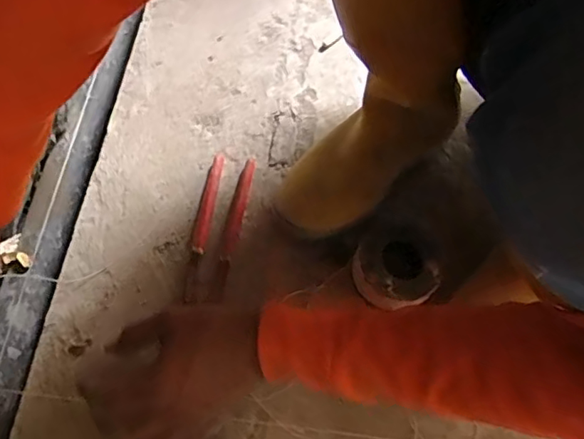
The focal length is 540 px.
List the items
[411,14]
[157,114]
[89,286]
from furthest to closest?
[157,114], [89,286], [411,14]

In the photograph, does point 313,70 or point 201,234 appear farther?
point 313,70

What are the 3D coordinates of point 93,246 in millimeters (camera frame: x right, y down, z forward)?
(-208, 28, 563)

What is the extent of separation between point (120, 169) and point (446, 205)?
1.196 feet

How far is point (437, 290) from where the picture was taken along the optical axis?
52.1cm

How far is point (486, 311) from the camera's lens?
1.290 feet

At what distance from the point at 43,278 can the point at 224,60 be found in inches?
13.32

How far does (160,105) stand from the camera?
640mm

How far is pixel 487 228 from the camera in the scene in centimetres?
57.0

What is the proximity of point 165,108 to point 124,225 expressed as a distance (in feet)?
0.508

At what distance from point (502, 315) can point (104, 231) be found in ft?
1.309

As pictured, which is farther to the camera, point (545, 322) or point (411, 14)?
point (411, 14)

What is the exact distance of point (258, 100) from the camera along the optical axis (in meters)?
0.656

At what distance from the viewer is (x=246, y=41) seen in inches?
27.54

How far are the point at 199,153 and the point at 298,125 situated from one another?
122mm

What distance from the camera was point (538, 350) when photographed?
0.353 metres

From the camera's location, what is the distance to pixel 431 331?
1.267ft

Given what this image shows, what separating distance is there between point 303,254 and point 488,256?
190mm

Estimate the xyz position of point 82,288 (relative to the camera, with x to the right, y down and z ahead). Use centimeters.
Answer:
(-21.2, 7.0, 54.4)

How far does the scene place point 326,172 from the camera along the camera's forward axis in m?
0.552

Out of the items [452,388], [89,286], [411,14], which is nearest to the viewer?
[452,388]

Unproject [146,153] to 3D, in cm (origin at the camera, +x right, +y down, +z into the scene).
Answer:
(-16.7, -7.5, 61.6)

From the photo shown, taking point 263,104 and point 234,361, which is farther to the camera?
point 263,104
